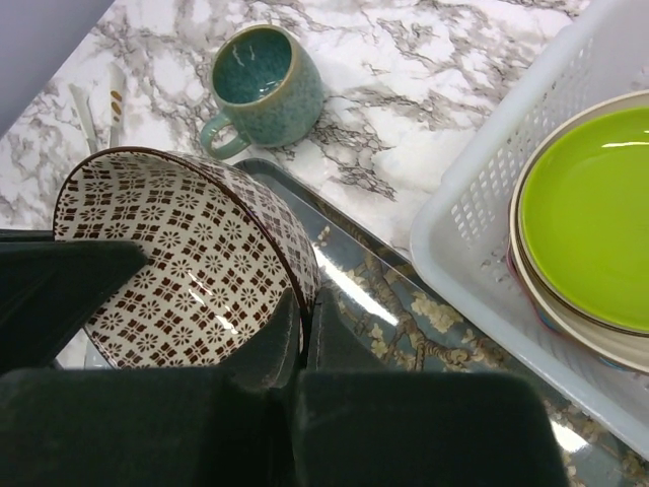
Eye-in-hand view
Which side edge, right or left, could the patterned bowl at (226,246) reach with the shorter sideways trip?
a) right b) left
b
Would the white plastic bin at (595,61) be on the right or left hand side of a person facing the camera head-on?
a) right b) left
b
